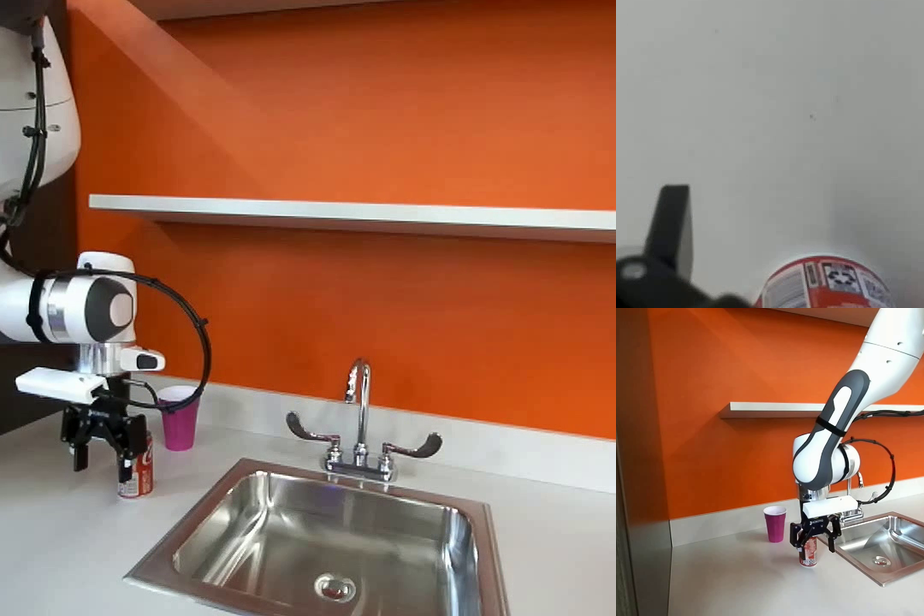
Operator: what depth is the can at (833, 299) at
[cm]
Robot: Approximately 21.3 centimeters
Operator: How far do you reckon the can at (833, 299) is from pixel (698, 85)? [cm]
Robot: Approximately 8.7 centimeters
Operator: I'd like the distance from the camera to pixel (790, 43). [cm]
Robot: Approximately 21.4 centimeters
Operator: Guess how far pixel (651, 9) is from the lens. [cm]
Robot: Approximately 21.0 centimeters
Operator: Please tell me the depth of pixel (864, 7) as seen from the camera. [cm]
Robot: Approximately 21.1 centimeters
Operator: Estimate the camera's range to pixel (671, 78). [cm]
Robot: Approximately 21.7 centimeters
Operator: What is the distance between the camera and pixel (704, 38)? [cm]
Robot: Approximately 21.3 centimeters
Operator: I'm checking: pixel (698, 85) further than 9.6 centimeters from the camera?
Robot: Yes
